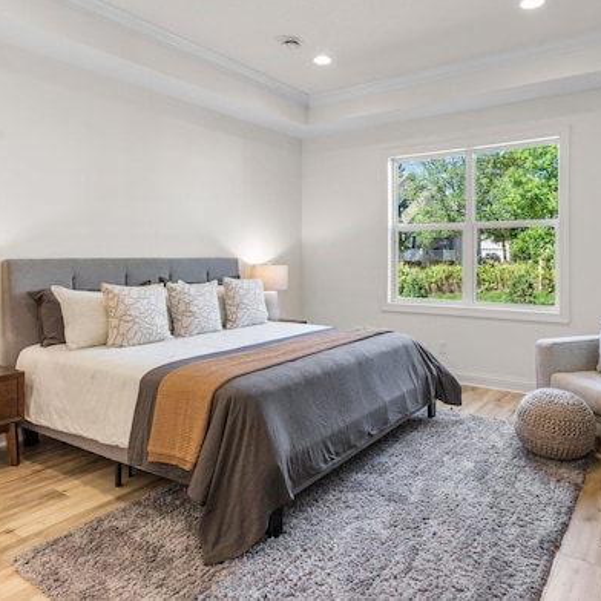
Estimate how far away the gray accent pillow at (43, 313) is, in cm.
321.1
